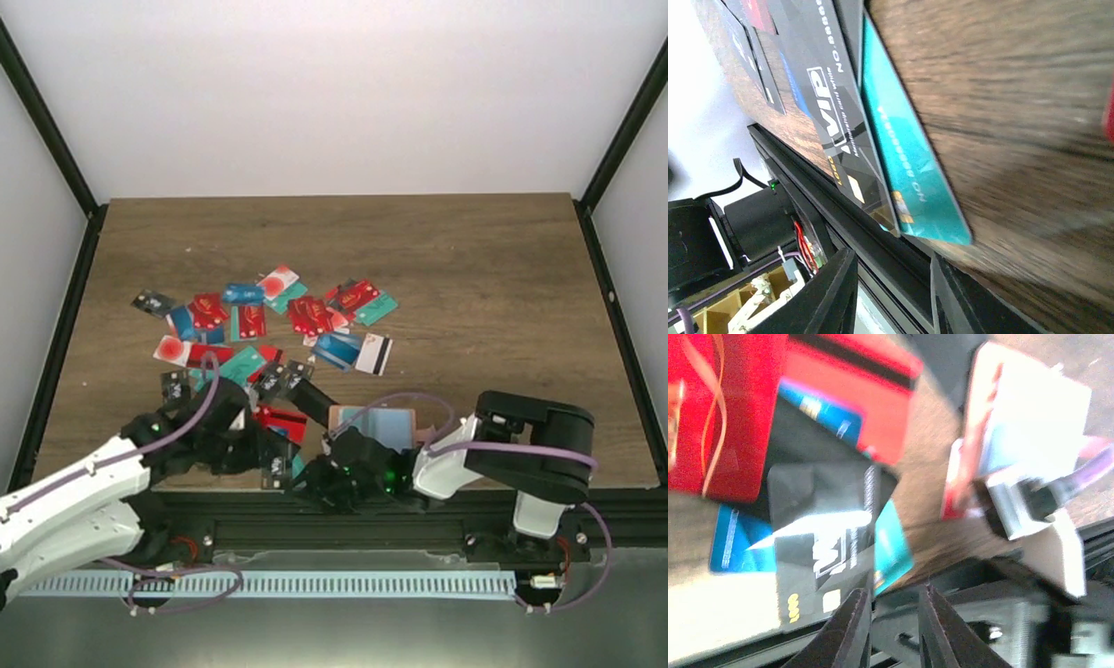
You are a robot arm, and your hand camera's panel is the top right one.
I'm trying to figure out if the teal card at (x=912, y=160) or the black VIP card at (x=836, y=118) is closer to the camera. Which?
teal card
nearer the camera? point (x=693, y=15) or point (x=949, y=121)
point (x=949, y=121)
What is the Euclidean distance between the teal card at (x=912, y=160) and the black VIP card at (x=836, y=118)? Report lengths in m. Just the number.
0.040
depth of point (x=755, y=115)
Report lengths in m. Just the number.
0.314
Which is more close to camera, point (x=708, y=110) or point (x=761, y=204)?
point (x=761, y=204)
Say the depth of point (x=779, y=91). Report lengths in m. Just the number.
0.163
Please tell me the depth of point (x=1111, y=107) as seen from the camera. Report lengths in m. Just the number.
0.030
